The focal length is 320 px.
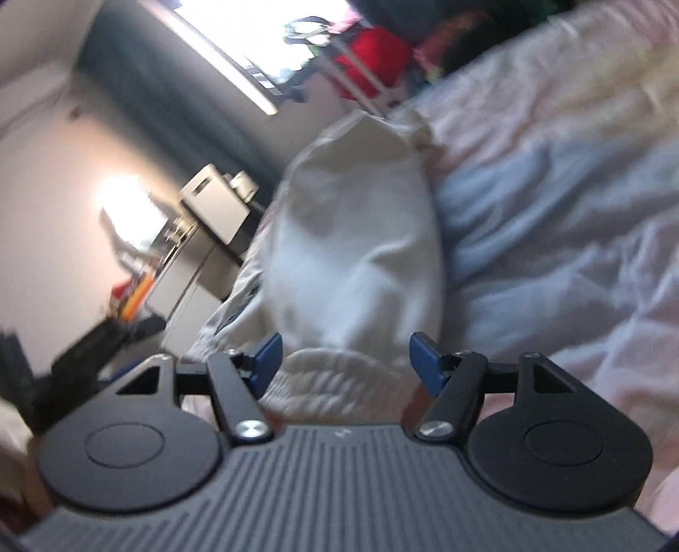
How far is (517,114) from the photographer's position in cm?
33.2

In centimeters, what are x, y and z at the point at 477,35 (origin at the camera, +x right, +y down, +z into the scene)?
(43.5, -75.1, 76.6)

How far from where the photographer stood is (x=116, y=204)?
4.836 ft

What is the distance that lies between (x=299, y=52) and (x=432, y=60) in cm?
84.6

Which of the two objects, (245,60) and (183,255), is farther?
(245,60)

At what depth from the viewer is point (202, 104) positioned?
1624mm

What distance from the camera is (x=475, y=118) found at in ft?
1.310

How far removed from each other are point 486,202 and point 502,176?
0.038 m

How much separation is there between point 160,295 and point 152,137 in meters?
1.278

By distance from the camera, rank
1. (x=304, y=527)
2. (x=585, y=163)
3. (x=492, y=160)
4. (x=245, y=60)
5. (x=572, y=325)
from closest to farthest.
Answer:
(x=304, y=527) < (x=572, y=325) < (x=585, y=163) < (x=492, y=160) < (x=245, y=60)

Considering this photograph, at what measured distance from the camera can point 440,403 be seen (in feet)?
0.218

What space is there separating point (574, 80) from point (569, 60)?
7.5 centimetres

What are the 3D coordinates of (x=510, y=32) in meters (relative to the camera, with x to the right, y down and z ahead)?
(0.550, -0.770, 0.726)

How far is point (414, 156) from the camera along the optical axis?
1.055ft

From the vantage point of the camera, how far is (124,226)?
1482 millimetres

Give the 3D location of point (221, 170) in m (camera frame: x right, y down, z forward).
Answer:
(-0.798, -0.609, 1.870)

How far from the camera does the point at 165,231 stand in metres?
1.706

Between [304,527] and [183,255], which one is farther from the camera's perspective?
[183,255]

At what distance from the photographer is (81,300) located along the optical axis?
1165 mm

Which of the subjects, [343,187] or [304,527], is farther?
[343,187]

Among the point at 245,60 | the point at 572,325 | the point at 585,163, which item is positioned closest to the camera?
the point at 572,325

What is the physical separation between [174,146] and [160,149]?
156mm

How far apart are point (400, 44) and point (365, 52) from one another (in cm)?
14.9
